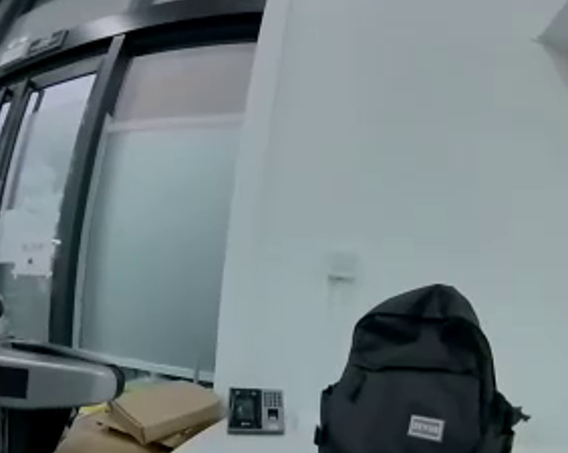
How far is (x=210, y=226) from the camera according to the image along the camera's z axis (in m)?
1.344

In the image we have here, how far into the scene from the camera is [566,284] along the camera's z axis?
83.2 cm

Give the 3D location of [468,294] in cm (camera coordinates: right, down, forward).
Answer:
(57.8, 18.4, 85.4)

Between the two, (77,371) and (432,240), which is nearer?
(77,371)

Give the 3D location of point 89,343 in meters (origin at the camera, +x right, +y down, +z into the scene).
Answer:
(-0.967, 0.513, 1.273)

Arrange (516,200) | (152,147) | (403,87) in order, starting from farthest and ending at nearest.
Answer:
1. (152,147)
2. (403,87)
3. (516,200)

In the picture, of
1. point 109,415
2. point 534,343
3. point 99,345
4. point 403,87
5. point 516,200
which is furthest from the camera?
point 99,345

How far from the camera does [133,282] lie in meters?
1.327

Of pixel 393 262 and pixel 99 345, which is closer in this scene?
pixel 393 262

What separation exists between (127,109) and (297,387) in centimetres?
163.3

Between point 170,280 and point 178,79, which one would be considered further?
point 178,79

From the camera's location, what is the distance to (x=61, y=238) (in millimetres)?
1341

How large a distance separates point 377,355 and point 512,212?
81.3 cm

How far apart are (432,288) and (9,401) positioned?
57.5 cm

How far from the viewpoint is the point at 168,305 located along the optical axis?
127.4 cm

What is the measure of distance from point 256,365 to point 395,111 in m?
0.967

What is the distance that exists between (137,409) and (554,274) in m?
1.364

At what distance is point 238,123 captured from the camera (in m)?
1.472

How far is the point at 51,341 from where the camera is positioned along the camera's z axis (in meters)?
1.217

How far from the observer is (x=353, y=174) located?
1.000 metres

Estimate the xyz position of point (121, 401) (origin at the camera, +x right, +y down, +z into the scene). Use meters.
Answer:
(-0.427, 0.420, 0.634)

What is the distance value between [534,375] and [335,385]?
837mm

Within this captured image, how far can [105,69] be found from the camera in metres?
1.578
